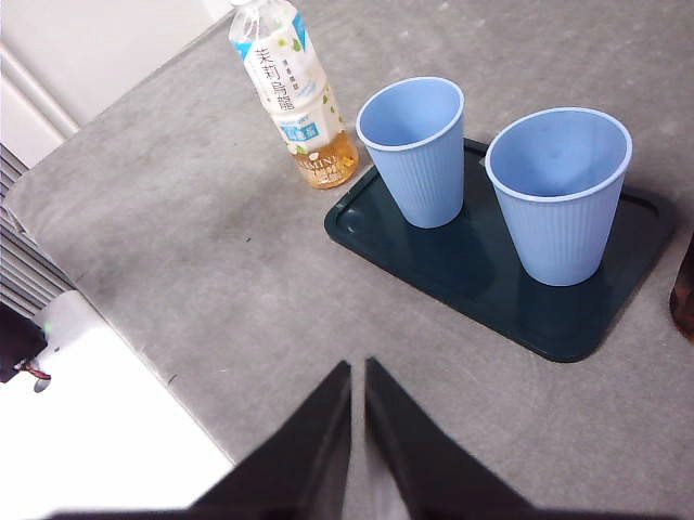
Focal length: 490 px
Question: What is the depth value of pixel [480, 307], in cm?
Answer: 37.1

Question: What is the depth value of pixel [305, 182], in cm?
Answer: 53.2

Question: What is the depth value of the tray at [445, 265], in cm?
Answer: 40.6

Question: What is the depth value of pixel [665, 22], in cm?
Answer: 50.3

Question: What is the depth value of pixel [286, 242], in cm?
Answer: 48.5

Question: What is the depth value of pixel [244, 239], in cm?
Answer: 50.6

